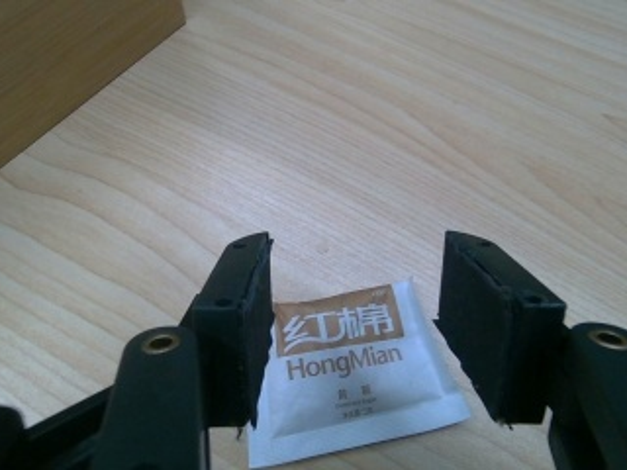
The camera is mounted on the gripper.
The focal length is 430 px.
Q: The surface at (204, 49) vs the surface at (457, 371): how much deeper into the scene is the first?
A: roughly 7.7 centimetres
Q: Pick the farther one: the table at (496, 118) or the white tea sachet at (347, 378).
A: the table
Q: The surface at (449, 204) — depth?
A: roughly 17.4 centimetres
Q: how far away is the surface at (504, 288) from the camera in this shot
A: roughly 7.5 centimetres
Q: depth from camera for the surface at (118, 53)
A: roughly 19.7 centimetres
